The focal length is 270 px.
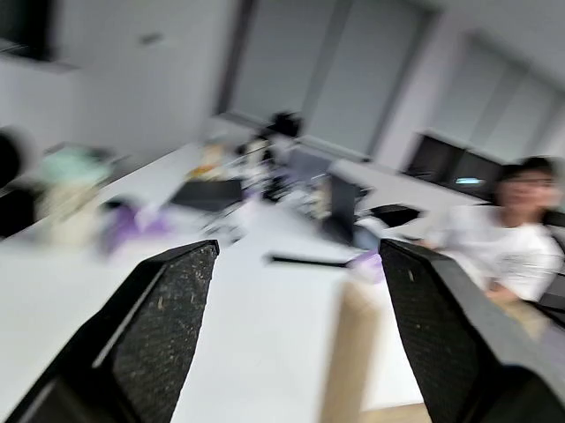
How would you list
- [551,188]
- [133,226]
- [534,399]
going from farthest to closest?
1. [551,188]
2. [133,226]
3. [534,399]

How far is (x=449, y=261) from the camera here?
2.76 inches

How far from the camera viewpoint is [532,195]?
98.1 cm

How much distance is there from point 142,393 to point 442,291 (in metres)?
0.069

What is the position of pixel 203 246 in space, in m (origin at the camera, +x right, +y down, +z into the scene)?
(-0.030, 0.006, 0.090)

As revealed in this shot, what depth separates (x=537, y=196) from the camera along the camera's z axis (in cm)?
97.8

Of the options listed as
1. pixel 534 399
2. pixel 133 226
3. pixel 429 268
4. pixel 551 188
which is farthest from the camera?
pixel 551 188

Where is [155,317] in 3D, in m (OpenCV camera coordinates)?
(-0.032, 0.021, 0.062)

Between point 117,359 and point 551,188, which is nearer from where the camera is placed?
point 117,359

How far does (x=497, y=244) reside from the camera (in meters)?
1.091

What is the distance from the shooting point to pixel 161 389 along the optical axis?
63 millimetres

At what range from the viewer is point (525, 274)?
1043mm

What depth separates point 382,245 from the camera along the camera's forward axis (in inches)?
3.89

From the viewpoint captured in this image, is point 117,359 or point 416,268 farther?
point 416,268

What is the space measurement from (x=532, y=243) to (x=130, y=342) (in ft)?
4.534

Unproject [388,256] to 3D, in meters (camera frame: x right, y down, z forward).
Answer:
(0.033, 0.010, 0.093)

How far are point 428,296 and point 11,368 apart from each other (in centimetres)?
43.6

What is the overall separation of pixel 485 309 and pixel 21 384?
16.78 inches

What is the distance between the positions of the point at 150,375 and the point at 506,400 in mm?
70

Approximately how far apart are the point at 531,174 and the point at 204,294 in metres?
1.292

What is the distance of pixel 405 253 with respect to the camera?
3.15 inches

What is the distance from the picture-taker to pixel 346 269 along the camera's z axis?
76.1 cm
